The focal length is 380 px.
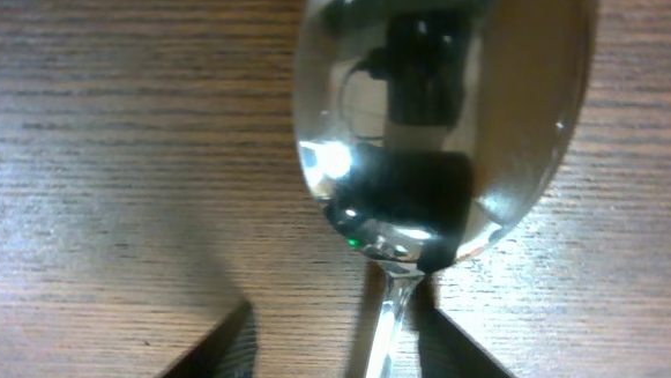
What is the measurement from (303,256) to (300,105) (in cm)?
3.7

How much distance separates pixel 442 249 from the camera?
0.221ft

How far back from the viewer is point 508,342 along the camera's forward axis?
0.101 meters

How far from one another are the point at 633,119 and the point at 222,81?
0.238 feet

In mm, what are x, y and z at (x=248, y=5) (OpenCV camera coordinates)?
(-13, -28, 57)

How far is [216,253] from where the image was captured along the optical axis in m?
0.084

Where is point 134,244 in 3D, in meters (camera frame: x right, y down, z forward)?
(-0.045, 0.012, 0.083)

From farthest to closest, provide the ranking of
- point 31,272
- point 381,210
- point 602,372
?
point 602,372, point 31,272, point 381,210

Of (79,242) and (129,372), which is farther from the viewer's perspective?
(129,372)

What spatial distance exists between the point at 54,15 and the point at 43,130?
0.022 meters

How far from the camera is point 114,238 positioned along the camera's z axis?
8.2 cm

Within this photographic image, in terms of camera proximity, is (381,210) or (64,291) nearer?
(381,210)

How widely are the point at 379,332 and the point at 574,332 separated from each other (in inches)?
2.04

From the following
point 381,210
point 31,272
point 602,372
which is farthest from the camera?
point 602,372

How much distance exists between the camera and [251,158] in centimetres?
7.1

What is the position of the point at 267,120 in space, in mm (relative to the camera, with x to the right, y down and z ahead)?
(-12, -12, 67)

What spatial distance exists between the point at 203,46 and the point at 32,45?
0.028 metres

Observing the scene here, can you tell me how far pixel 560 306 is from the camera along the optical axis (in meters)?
0.093

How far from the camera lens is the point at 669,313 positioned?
94 mm

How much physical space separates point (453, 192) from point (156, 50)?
5.4 centimetres

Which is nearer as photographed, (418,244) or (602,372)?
(418,244)

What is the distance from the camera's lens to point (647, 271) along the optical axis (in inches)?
3.40

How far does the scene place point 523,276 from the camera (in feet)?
0.287
